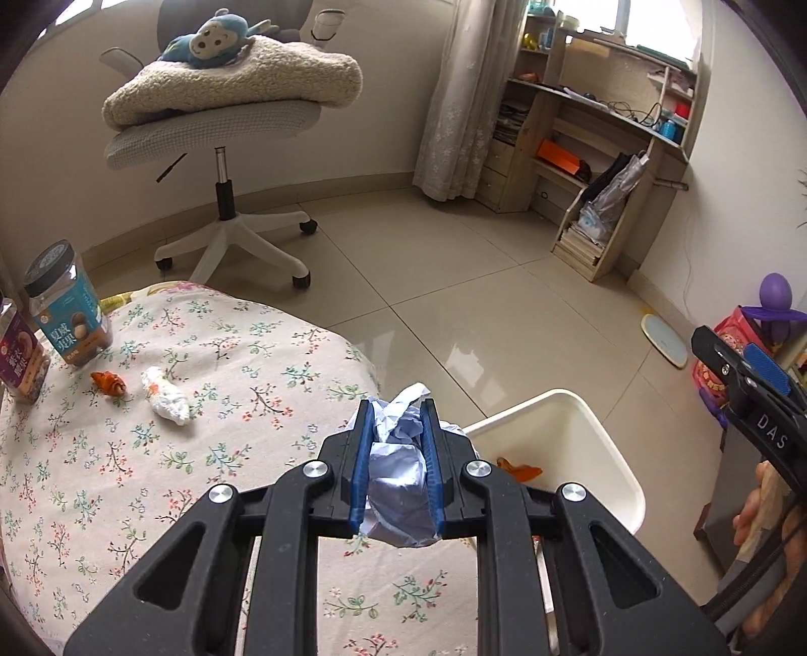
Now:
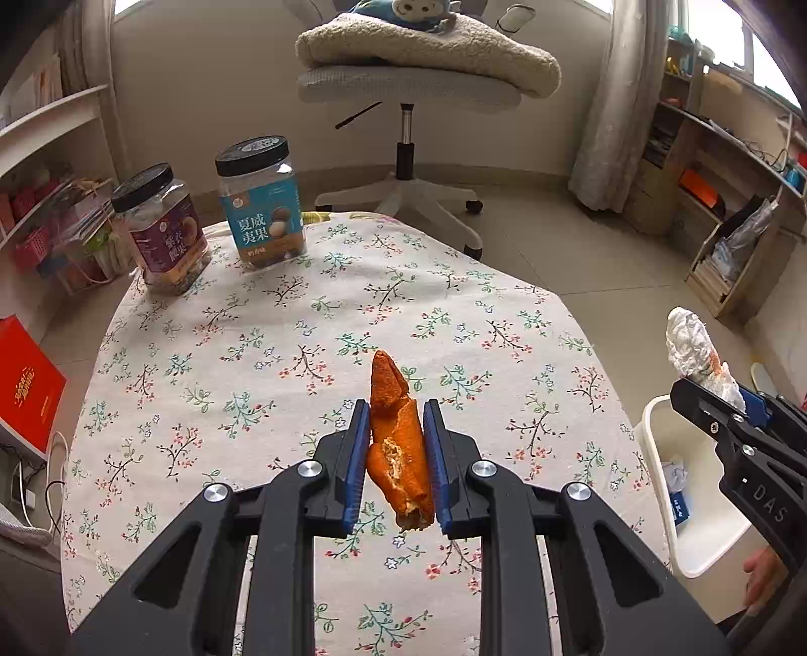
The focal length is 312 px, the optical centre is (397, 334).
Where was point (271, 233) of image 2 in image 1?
[77, 336]
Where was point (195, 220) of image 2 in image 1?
[27, 332]
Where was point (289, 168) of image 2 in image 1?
[75, 272]
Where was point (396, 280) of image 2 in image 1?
[172, 363]
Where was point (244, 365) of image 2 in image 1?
[78, 466]
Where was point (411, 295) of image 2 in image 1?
[186, 375]
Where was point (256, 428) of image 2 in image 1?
[95, 519]
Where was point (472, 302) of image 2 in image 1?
[239, 369]
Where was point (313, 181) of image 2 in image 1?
[158, 231]
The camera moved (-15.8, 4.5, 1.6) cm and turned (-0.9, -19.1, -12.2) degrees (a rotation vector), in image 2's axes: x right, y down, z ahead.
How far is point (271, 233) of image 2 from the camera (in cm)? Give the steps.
In image 1: (77, 336)
Lens distortion: too large to triangulate
Depth by eye ≈ 35.3 cm
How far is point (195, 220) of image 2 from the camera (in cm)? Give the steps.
In image 1: (27, 332)
Lens distortion: too large to triangulate
Depth by eye ≈ 34.3 cm
